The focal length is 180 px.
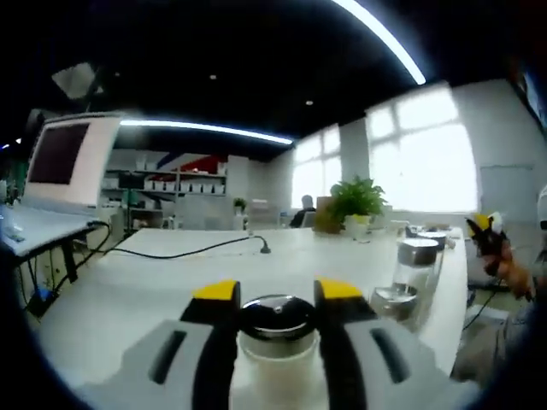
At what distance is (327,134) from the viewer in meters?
3.579

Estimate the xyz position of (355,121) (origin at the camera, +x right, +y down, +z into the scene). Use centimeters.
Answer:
(144.7, -152.6, 290.7)

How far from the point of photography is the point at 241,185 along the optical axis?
5430 mm

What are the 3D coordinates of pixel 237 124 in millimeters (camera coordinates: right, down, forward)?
(-986, -1870, 3905)

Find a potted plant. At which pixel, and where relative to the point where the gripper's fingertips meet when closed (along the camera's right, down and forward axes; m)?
(355, 201), offset (0.468, -0.059, 0.893)

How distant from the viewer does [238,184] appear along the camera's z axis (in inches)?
211.80

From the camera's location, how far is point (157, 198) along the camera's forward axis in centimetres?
430.6

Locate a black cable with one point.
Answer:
[188,252]

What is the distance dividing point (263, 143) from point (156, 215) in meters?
3.854

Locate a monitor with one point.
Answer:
(64, 158)

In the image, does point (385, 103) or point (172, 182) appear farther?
point (172, 182)

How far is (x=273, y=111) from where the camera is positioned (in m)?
3.437

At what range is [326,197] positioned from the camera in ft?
3.909

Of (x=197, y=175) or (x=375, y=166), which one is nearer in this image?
(x=375, y=166)

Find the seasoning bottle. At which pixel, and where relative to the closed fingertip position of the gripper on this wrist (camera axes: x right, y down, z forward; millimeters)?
(275, 341), offset (1, 24, -49)

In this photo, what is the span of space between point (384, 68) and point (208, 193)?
201.74 inches

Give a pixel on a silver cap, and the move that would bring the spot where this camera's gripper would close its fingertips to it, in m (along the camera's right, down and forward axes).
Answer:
[416, 254], offset (0.157, 0.008, 0.025)

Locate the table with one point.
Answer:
[128,290]

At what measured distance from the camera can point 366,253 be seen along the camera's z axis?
59.6 centimetres

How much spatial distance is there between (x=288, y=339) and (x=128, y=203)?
154.87 inches

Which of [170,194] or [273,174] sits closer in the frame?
[170,194]

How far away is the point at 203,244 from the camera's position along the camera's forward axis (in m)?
0.666

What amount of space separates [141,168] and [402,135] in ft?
19.897
